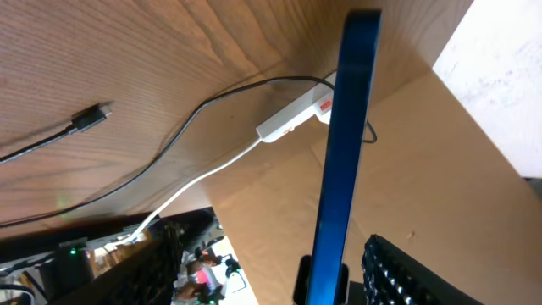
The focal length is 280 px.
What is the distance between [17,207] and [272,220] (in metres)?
0.672

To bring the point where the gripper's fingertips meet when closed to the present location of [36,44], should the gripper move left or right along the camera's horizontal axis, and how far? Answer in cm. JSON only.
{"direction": "left", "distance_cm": 13.2}

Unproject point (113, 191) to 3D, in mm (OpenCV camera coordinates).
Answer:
(-230, 56, 395)

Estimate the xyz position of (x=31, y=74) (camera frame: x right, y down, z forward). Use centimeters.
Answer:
(-14.9, -4.9, 16.8)

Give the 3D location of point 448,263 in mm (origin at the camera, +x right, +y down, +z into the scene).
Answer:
(453, 285, 705)

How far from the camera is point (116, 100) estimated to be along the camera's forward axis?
22.9cm

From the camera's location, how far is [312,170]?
2.837 ft

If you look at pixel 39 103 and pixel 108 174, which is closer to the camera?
pixel 39 103

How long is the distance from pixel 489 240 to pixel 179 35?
83.0cm

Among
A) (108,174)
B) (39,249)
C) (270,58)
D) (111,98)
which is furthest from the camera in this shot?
(39,249)

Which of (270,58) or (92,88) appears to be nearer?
(92,88)

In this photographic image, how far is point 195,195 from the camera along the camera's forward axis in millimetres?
678

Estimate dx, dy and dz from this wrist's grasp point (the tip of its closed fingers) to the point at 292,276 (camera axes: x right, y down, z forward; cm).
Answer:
(6.1, 34.9, 75.3)

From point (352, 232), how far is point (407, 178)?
0.219 meters

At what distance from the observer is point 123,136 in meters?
0.283

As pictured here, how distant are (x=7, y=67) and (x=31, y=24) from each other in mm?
35

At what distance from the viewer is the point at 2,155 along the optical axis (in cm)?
21.8

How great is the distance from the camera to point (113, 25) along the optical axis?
168 millimetres

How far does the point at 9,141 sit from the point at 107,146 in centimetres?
8.1

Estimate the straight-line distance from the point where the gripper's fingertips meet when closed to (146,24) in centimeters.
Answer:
16.5

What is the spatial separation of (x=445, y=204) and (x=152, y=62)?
30.64 inches

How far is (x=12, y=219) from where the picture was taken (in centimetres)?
31.7

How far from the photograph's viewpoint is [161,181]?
0.463 meters

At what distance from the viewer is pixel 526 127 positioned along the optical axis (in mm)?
554

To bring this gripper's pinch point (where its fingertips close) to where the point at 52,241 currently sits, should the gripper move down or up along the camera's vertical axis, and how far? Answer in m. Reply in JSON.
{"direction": "down", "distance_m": 0.102}

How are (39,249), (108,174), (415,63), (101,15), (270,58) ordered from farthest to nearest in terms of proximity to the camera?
(415,63) → (39,249) → (108,174) → (270,58) → (101,15)

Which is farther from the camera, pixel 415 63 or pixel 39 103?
pixel 415 63
